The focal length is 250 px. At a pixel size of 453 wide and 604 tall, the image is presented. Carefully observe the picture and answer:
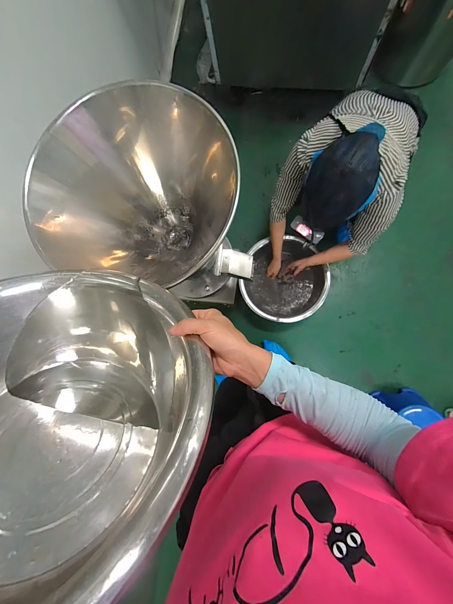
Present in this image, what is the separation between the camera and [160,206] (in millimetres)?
642

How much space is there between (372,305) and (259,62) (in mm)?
1290

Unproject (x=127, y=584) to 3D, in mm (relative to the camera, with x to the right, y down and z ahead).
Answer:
(-63, 182, 161)

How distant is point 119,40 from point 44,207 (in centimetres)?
114.6

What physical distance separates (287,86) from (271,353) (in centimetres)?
146.5

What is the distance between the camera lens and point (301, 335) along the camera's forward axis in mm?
1222

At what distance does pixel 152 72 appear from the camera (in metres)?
1.30

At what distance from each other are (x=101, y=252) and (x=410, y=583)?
625mm

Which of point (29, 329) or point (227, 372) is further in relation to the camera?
point (29, 329)

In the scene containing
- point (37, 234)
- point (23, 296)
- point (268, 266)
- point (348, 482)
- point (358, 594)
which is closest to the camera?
point (358, 594)

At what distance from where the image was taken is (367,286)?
122.8 cm

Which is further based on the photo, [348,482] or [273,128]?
[273,128]

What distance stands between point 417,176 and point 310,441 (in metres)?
1.96

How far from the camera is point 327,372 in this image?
1.19 meters

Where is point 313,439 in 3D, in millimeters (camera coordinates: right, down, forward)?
(119, 187, 339)

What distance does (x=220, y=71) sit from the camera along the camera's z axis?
3.980ft

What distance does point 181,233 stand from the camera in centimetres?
68.8

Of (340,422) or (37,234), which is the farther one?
(37,234)

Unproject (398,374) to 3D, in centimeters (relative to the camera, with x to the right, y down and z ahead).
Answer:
(81.0, 34.2, 116.3)

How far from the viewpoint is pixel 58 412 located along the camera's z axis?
0.38m

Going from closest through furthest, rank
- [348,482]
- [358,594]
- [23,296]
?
[358,594]
[348,482]
[23,296]

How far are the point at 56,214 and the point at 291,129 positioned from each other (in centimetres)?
130.9

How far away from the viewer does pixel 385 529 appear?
153mm
